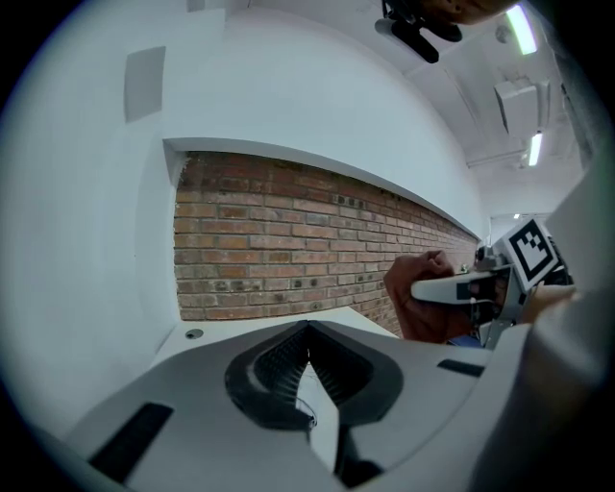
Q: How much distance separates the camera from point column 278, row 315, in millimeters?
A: 619 mm.
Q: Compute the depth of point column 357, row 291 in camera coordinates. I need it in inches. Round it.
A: 31 in.
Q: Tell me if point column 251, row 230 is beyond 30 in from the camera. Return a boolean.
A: False
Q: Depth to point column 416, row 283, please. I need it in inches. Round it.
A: 6 in.
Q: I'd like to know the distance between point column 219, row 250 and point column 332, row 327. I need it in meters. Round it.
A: 0.56 m.
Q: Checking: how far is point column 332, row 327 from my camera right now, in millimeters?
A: 95 mm.
